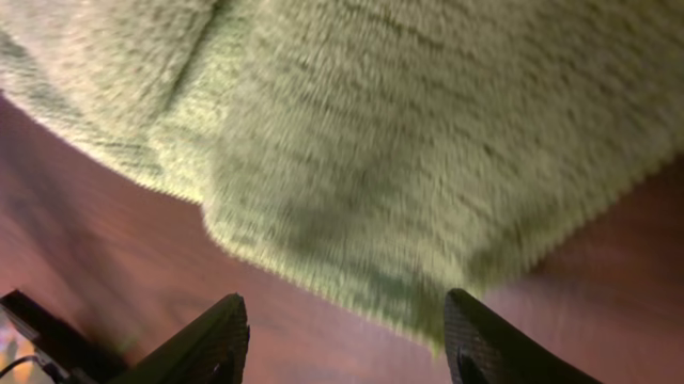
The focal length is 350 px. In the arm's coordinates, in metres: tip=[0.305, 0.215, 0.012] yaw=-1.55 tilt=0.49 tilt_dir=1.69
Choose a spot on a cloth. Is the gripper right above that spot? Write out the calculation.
Cloth: pixel (395, 138)
Going straight down, the gripper lands at: (371, 269)
Error right in the picture ≈ 0.004 m
Error up in the picture ≈ 0.045 m
Picture right, in the arm's axes = (cos(yaw), sin(yaw)) = (cos(-1.55), sin(-1.55)) = (0.021, -1.000)
Picture up, in the arm's axes = (-sin(yaw), cos(yaw)) = (1.000, 0.021)
Move = error right × picture right + error up × picture up = 0.004 × (0.021, -1.000) + 0.045 × (1.000, 0.021) = (0.045, -0.003) m
New position = tip + move = (0.305, 0.215) + (0.045, -0.003) = (0.350, 0.212) m
Distance to move = √(0.045² + (-0.003)²) = 0.045 m
Lined up (within 0.02 m)? 0.045 ≥ 0.02, so no
